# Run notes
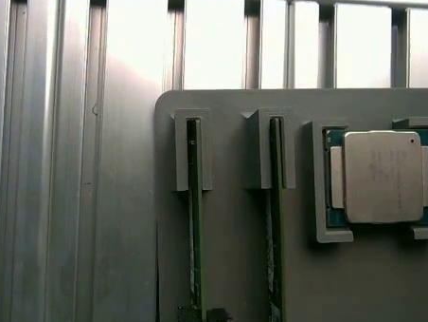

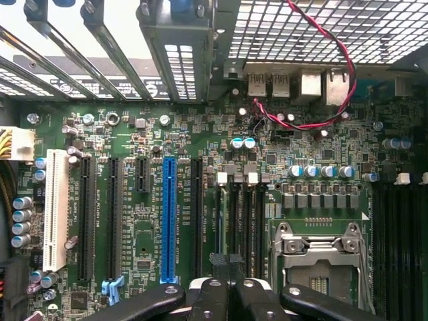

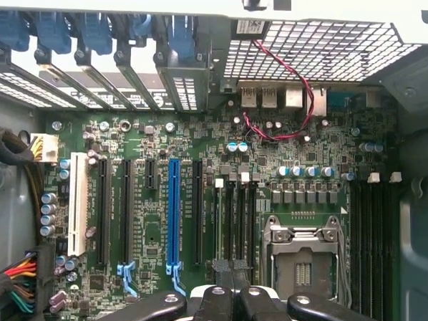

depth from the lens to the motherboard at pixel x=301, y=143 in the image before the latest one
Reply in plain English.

Around 8.2 inches.

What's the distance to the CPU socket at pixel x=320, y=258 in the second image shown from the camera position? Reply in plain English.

It's about 7.8 inches away.

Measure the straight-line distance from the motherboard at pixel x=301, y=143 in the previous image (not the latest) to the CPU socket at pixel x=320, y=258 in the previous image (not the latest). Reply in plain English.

I'd say 3.5 inches.

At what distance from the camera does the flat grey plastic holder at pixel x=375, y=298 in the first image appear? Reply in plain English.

It's 7.4 inches away.

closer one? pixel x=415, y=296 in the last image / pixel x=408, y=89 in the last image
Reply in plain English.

It's pixel x=408, y=89 in the last image.

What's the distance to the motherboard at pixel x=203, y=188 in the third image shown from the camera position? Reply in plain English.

9.9 inches from the camera.

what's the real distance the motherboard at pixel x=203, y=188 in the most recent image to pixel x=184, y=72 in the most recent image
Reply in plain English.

About 4.9 inches, straight-line.

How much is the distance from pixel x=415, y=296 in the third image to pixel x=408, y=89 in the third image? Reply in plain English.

Straight line: 6.9 inches.

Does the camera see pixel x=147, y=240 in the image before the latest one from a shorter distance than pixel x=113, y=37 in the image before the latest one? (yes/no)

no

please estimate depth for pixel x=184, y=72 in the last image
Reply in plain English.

6.0 inches from the camera.

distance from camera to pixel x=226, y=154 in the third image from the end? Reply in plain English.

Estimated at 7.2 inches.

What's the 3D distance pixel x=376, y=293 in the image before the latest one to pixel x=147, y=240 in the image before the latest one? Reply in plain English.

Close to 7.2 inches.

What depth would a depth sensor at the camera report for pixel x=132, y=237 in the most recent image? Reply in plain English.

Around 9.7 inches.

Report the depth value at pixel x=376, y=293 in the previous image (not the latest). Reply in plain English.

Roughly 8.1 inches.

